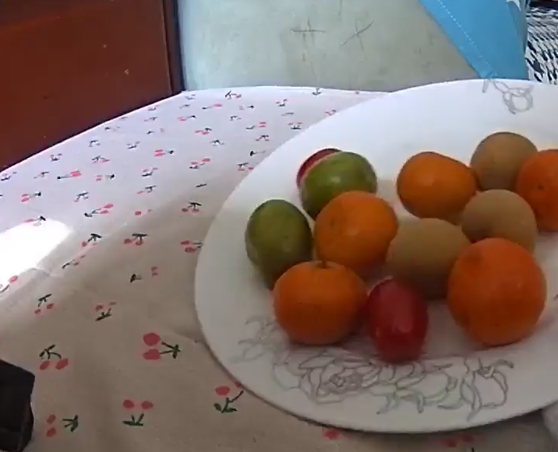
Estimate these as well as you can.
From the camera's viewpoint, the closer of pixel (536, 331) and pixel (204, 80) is pixel (536, 331).
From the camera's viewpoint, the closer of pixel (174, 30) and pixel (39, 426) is pixel (39, 426).
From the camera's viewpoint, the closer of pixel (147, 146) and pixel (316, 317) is pixel (316, 317).
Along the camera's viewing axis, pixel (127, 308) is 24 cm out.
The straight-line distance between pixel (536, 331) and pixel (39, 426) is 17 cm.
